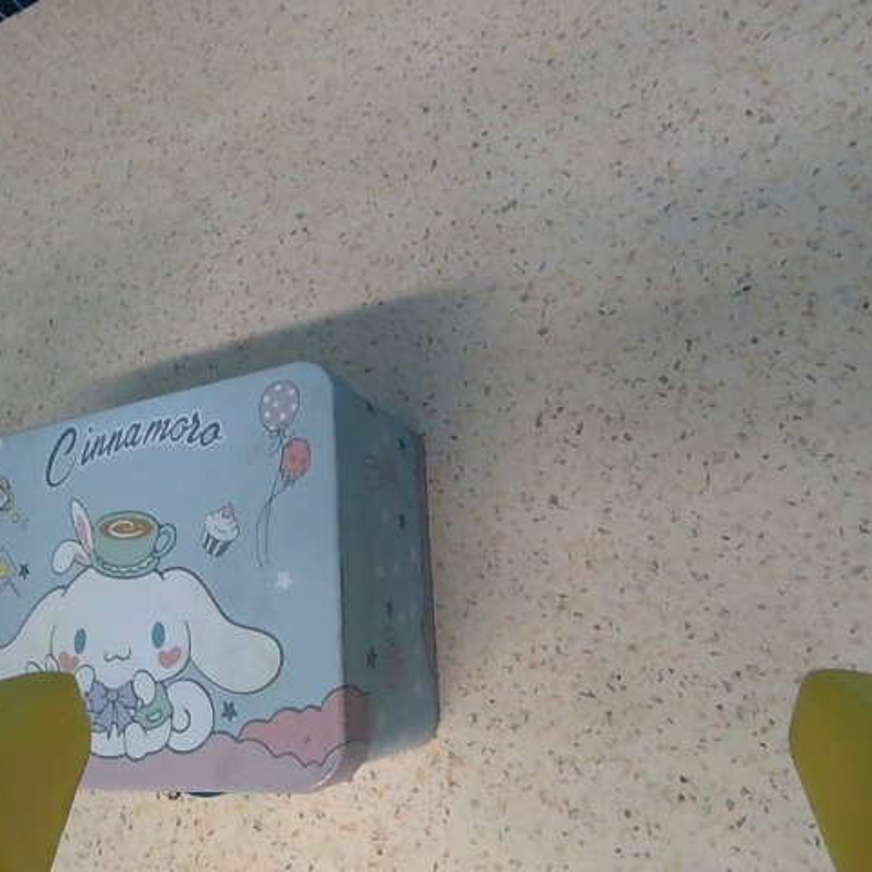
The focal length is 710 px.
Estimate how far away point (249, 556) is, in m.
0.22
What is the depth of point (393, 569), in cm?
24.1
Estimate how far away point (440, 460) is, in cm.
28.6
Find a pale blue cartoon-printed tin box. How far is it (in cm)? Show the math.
Pixel: (208, 553)
Opposite edges: (171, 395), (195, 790)
Size in pixels = √((195 - 171)² + (790 - 395)²) = 396 px
True size ≈ 12.7 cm
Distance from the camera = focal length · true size / size in pixels = 710 · 12.7 / 396 = 22.8 cm
